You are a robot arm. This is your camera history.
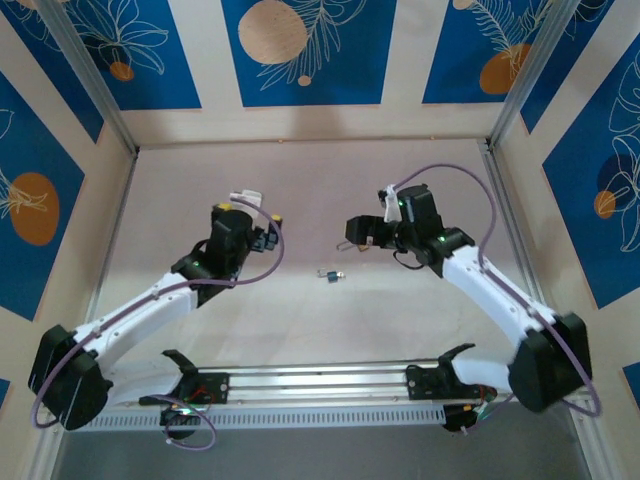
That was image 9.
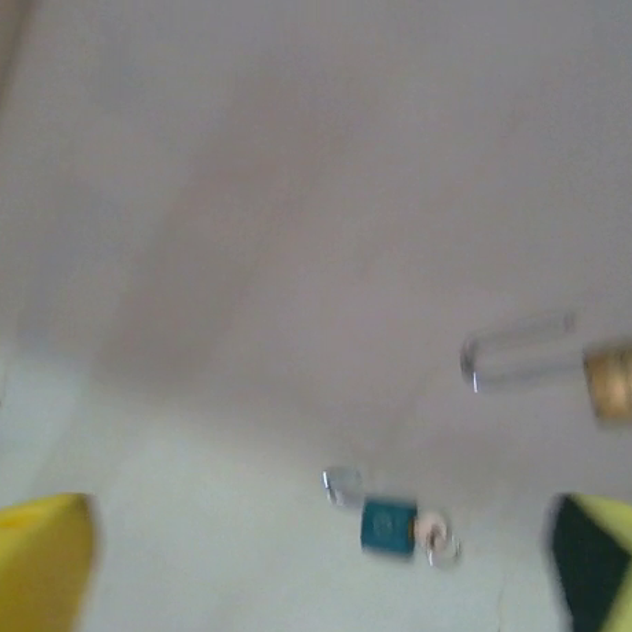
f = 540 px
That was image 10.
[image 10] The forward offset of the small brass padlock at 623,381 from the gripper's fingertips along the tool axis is 5 inches.
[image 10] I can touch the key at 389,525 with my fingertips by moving 1 inch right, 5 inches down and 5 inches forward.
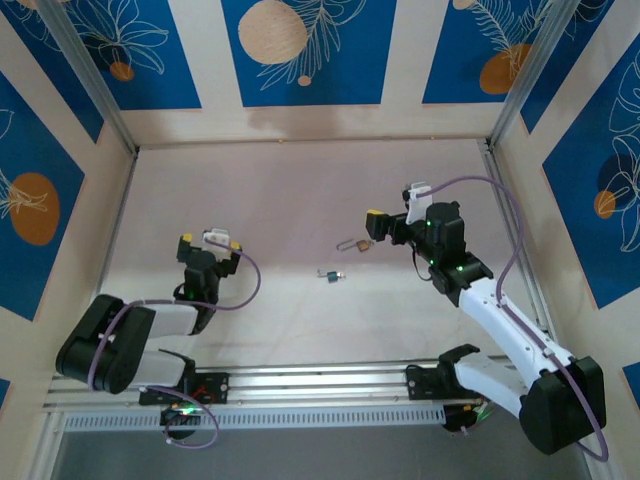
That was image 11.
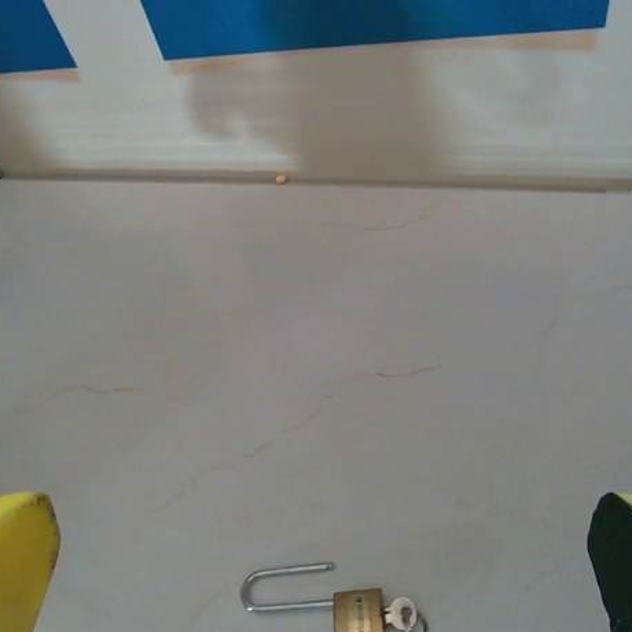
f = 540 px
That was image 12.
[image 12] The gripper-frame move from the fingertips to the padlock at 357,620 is 1 inch right, 7 inches down and 4 inches forward.
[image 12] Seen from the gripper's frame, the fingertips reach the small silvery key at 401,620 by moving 2 inches right, 7 inches down and 4 inches forward.
